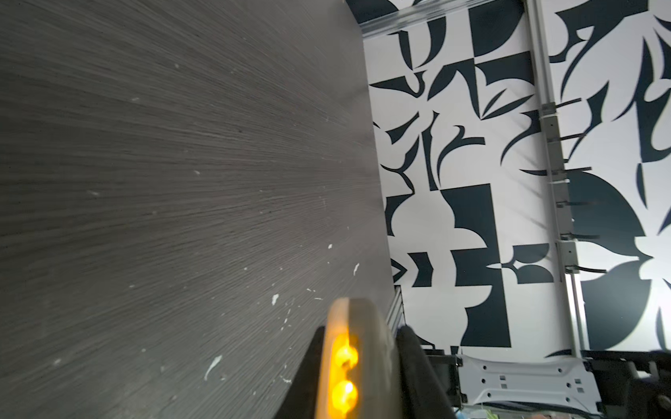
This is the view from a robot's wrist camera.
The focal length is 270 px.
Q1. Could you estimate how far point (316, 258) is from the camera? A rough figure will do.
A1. 36 cm.

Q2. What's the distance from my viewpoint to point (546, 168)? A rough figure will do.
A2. 63 cm.

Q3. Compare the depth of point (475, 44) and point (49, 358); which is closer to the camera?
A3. Point (49, 358).

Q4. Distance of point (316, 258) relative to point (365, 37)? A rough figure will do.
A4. 69 cm.

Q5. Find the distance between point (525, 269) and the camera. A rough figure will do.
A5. 67 cm.

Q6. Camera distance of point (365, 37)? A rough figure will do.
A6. 77 cm.

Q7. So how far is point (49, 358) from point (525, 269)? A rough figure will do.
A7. 83 cm.

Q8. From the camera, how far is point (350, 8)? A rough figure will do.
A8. 68 cm.

